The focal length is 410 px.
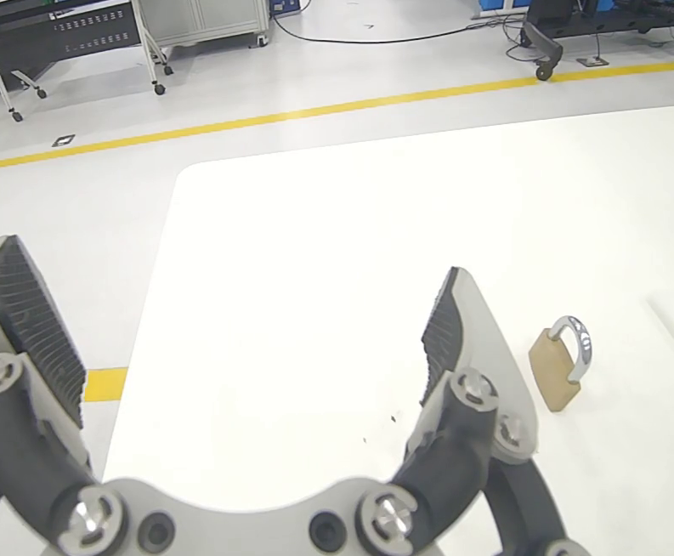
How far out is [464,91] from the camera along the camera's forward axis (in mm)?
2177

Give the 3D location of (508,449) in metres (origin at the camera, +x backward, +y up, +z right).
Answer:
(-0.090, -0.034, 0.034)

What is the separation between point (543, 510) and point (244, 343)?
0.28m

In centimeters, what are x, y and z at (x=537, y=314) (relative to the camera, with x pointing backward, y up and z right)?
(-35.3, -2.8, 15.5)

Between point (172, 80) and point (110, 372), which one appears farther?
point (172, 80)

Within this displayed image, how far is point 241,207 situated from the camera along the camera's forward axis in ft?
1.47

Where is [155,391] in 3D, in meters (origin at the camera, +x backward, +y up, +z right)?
(-0.308, -0.091, -0.142)

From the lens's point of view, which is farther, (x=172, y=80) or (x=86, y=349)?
(x=172, y=80)

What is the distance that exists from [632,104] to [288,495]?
7.786 feet

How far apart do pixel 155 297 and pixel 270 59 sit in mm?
2800

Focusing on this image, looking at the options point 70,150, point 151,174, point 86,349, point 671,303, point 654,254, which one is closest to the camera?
point 671,303

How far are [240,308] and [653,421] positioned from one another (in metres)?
0.30

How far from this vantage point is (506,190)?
45.4cm

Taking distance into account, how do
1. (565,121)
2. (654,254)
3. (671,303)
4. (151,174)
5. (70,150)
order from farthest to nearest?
(70,150) > (151,174) > (565,121) > (654,254) > (671,303)

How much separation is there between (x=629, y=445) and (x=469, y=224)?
214 millimetres

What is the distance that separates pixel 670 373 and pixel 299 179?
14.42 inches

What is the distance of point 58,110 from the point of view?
241.5cm

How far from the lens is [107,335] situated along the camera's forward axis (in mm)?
1201

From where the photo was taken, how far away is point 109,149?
1.96 meters

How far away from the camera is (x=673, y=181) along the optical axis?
1.480 feet

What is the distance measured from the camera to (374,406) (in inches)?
11.97

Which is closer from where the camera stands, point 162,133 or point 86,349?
point 86,349

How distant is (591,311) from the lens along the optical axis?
353 millimetres
